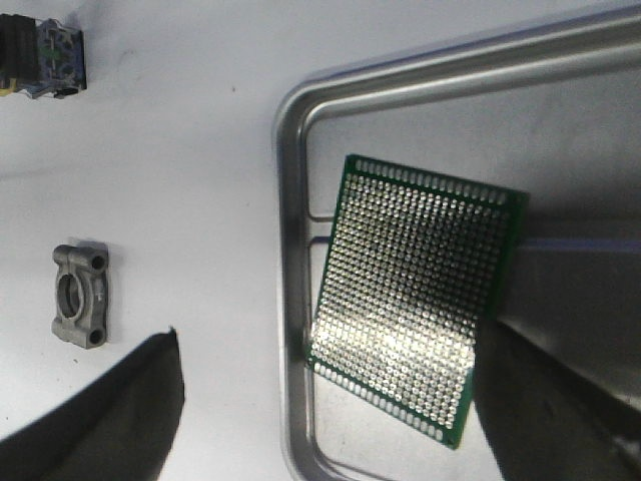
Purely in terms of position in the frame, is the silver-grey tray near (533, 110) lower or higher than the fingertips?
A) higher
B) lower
A
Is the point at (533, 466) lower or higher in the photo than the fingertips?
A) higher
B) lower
B
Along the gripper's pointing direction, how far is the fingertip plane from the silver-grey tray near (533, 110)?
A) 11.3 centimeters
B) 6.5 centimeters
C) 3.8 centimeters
C
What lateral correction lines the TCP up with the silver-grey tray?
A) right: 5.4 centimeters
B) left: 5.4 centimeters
A
